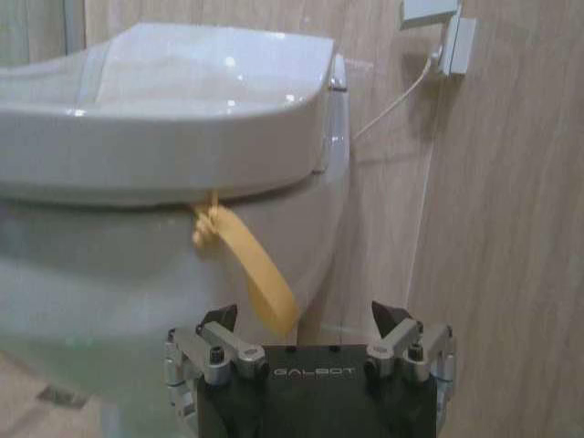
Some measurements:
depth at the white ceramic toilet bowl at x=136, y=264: 22.7 cm
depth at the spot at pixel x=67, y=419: 61.8 cm
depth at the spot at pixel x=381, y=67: 82.4 cm
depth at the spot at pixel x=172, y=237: 23.1 cm
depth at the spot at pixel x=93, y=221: 21.6 cm
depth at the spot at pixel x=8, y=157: 18.6 cm
